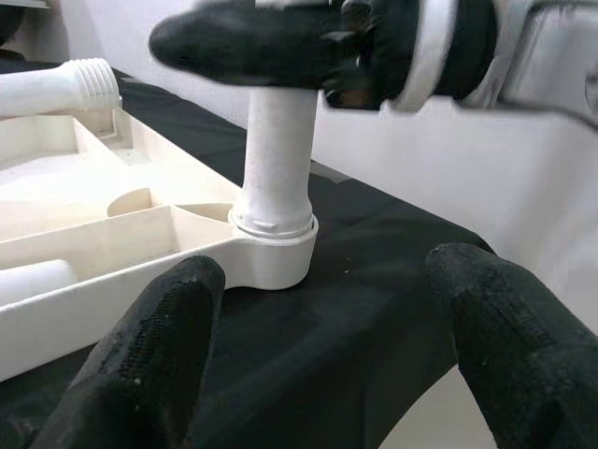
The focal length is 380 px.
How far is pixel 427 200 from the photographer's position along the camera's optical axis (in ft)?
1.451

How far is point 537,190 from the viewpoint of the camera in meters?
0.374

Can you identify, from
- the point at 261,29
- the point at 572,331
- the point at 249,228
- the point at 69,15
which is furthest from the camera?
the point at 69,15

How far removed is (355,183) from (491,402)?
1.248ft

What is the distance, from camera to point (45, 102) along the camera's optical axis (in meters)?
0.363

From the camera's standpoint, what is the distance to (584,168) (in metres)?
0.346

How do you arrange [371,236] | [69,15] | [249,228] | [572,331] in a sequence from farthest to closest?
[69,15] > [371,236] > [249,228] > [572,331]

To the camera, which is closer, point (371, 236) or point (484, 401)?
point (484, 401)

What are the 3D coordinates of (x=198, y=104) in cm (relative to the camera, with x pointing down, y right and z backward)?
(-20.4, -17.8, -65.2)

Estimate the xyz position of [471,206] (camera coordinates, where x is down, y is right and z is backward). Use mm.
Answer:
(-19, 183, -416)

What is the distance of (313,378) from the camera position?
0.648 feet

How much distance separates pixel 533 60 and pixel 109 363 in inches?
7.08

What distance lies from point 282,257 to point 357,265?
0.075 m

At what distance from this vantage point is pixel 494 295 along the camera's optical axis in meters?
0.072

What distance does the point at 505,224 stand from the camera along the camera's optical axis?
0.402 metres

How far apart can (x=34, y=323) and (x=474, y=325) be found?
17.0 centimetres

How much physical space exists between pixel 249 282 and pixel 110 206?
0.097 m

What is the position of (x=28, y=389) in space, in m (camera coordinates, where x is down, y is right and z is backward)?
(0.070, -0.115, -0.161)

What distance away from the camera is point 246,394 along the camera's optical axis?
6.91 inches

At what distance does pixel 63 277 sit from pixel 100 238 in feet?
0.120

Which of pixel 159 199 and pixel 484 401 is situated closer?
pixel 484 401

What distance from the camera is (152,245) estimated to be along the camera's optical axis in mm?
241

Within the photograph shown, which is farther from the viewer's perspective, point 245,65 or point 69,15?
point 69,15
